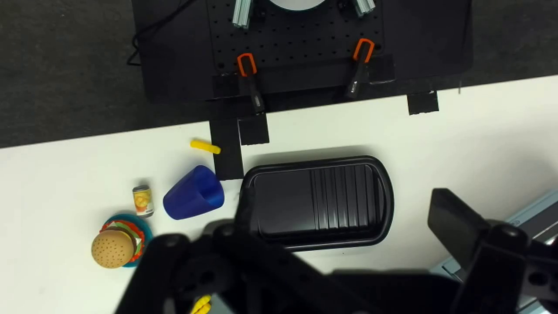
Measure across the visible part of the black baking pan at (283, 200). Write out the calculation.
Real span ≈ 15.1 cm
Edges: (310, 161), (318, 249)
Span in the image = √((318 − 310)² + (249 − 161)²) = 88 px
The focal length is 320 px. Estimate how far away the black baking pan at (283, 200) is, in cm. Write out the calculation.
Distance from the camera = focal length × real span ÷ span in the image = 320 × 15.1 ÷ 88 = 54.9 cm
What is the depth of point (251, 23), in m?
0.57
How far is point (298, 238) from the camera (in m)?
0.56
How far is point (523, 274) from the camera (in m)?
0.09
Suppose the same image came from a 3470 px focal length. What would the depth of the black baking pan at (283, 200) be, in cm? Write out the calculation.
Distance from the camera = focal length × real span ÷ span in the image = 3470 × 15.1 ÷ 88 = 595.4 cm
